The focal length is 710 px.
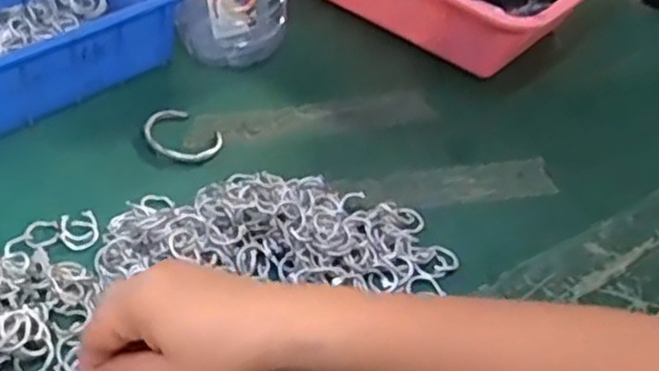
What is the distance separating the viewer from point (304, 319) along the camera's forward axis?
0.315m

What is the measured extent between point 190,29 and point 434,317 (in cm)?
44.0

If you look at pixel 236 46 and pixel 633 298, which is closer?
pixel 633 298

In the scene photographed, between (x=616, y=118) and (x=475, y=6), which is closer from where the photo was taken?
(x=475, y=6)

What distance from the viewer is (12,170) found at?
21.02 inches

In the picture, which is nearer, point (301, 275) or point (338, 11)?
point (301, 275)

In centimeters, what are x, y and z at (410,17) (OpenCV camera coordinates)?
(7.2, -15.5, 69.8)

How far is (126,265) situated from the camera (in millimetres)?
453

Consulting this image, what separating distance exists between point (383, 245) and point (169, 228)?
15.5cm

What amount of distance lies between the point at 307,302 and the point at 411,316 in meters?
0.048

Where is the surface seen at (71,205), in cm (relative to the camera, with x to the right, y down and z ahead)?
(-19.0, 1.5, 50.6)

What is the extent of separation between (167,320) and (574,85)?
23.32 inches

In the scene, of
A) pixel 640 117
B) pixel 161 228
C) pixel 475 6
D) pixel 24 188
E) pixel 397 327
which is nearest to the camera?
pixel 397 327

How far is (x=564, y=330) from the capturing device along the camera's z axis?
33.8 centimetres

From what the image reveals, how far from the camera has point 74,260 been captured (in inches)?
18.11

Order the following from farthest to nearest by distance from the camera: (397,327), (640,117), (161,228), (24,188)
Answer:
(640,117) → (24,188) → (161,228) → (397,327)

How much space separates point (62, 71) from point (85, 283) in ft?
0.662

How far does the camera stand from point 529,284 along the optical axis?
1.724ft

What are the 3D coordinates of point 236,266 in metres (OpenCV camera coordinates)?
(-0.063, 0.055, 0.471)

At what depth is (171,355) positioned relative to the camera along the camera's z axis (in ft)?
1.017

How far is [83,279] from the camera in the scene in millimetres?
446

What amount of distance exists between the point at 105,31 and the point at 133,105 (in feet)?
0.229

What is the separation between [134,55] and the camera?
24.17 inches
